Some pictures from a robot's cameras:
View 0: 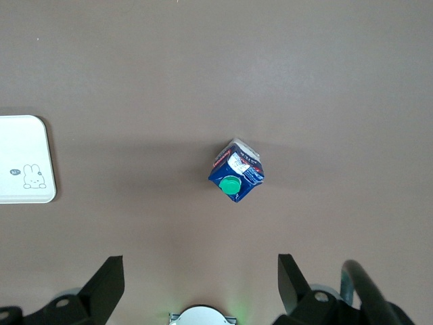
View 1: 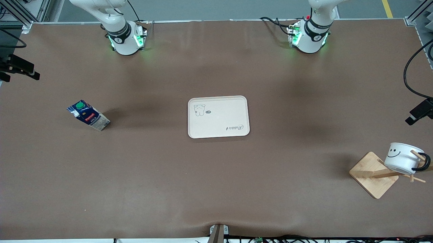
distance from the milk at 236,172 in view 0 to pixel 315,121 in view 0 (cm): 27.9
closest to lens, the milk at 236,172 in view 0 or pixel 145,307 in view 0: milk at 236,172 in view 0
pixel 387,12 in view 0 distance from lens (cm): 53.2
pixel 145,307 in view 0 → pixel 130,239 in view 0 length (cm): 21.1
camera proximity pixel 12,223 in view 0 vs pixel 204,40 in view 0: pixel 204,40 in view 0
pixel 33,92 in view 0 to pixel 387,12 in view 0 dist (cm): 79.8
